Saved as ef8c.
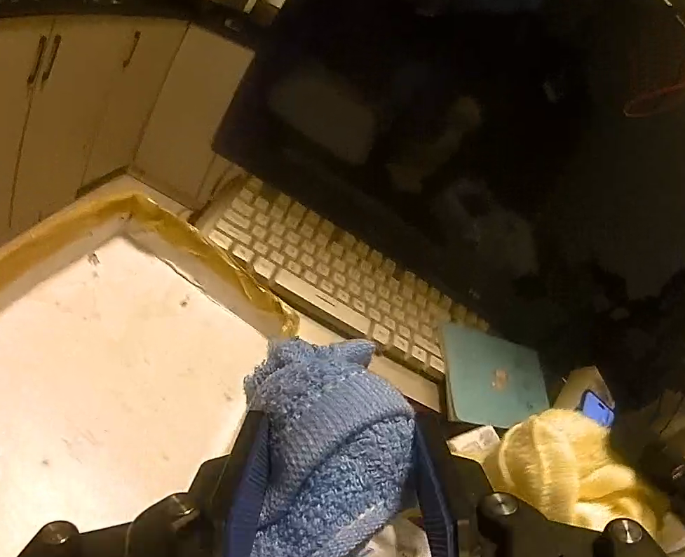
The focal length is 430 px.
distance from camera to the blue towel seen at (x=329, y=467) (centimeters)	9.8
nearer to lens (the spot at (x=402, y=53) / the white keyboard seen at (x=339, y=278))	spot at (x=402, y=53)
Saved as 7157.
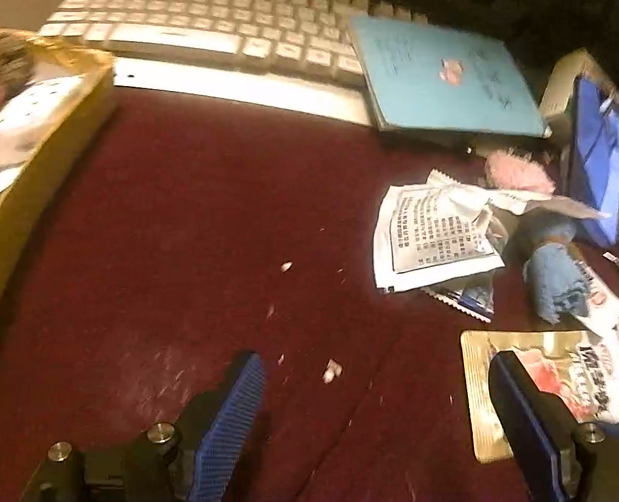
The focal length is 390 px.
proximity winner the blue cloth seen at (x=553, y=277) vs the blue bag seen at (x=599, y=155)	blue cloth
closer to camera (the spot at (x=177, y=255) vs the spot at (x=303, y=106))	spot at (x=177, y=255)
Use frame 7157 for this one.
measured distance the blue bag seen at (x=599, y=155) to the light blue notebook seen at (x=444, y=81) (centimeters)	15.8
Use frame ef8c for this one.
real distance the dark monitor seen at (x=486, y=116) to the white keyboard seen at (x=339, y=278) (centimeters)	22.4
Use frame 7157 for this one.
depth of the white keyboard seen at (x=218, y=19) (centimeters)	25.6
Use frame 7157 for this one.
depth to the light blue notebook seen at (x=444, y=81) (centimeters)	26.9
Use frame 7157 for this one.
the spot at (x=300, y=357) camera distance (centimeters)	16.2
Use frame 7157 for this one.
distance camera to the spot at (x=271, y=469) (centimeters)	13.3
